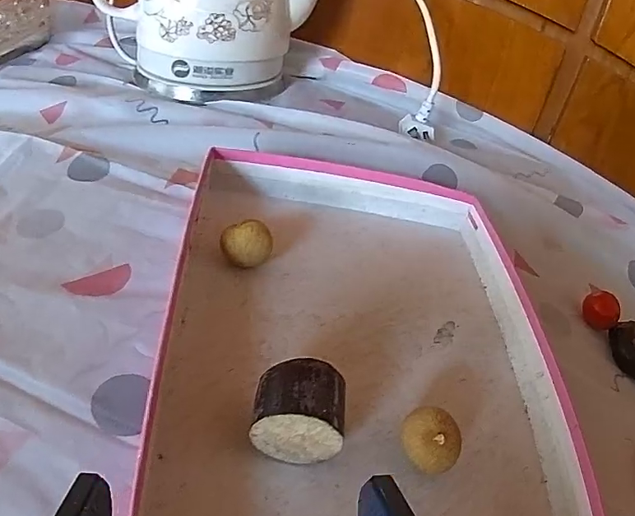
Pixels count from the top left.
I need to know: is the point at column 292, row 404 nearer the camera than the point at column 214, row 62 is? Answer yes or no. Yes.
What is the distance between the point at column 292, row 404 and the point at column 397, row 402, measured point to point? In the real scene, the point at column 292, row 404 and the point at column 397, row 402 are separated by 7.3 centimetres, point to point.
Depth estimate for the point at column 397, row 402, please. The depth of the point at column 397, row 402 is 22.7 centimetres.
